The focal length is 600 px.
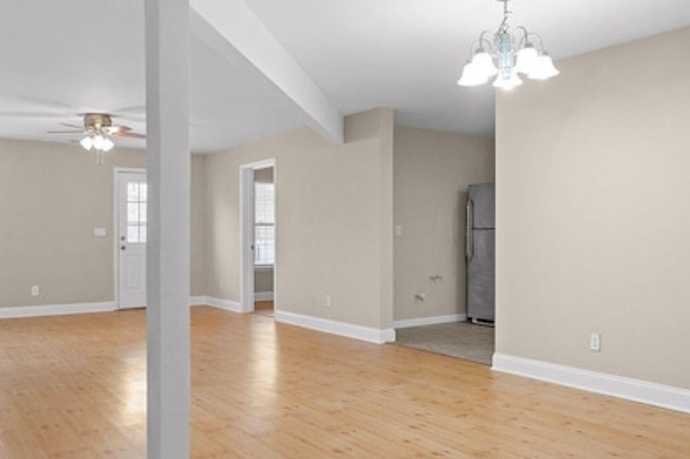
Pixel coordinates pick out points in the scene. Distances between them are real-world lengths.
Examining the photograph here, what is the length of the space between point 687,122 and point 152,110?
11.3 feet

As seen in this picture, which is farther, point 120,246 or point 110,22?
point 120,246

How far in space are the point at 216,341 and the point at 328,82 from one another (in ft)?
10.1

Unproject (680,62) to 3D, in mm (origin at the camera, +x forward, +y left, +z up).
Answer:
(4055, -2261, 1123)

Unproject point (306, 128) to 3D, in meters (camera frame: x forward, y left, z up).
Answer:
(7.67, 0.49, 1.28)

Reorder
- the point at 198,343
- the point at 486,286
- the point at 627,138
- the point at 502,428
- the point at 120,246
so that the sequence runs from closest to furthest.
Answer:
the point at 502,428 < the point at 627,138 < the point at 198,343 < the point at 486,286 < the point at 120,246

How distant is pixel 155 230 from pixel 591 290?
337cm

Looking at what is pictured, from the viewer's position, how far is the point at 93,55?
4.74 metres

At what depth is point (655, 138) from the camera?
4.17m

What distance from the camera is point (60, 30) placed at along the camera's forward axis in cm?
417

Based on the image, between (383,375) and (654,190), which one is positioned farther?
(383,375)

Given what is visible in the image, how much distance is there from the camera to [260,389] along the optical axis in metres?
4.55

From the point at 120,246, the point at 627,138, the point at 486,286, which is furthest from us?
the point at 120,246

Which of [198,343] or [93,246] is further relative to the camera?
[93,246]

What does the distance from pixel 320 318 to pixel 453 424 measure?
383cm

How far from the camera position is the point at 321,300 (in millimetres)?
7401

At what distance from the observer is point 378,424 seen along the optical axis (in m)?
3.72

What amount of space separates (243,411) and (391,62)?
9.63 feet

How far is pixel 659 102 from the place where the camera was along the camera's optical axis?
13.7 feet

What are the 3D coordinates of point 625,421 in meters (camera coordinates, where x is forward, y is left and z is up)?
(3.76, -1.78, -1.22)

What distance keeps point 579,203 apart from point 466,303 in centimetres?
383

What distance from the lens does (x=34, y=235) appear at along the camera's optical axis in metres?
8.66

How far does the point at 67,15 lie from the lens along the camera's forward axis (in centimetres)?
388
